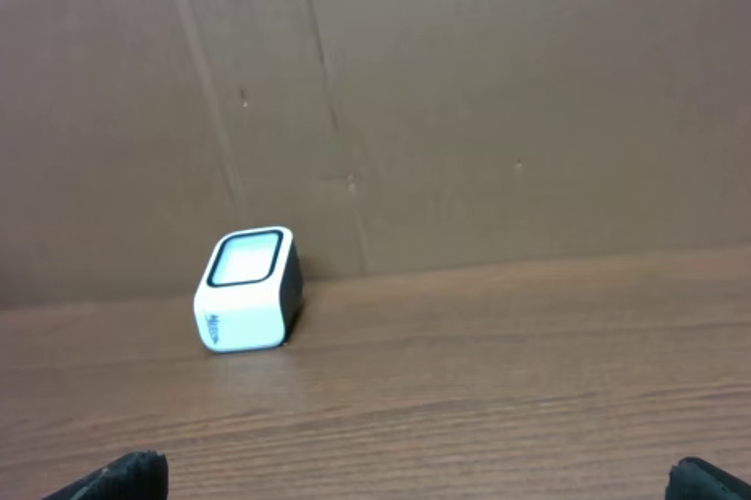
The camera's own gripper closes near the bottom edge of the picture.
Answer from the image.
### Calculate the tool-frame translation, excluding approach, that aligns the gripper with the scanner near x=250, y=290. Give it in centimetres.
left by 16.6 centimetres; down by 14.2 centimetres

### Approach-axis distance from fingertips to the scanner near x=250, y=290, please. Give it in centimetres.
39.2 centimetres

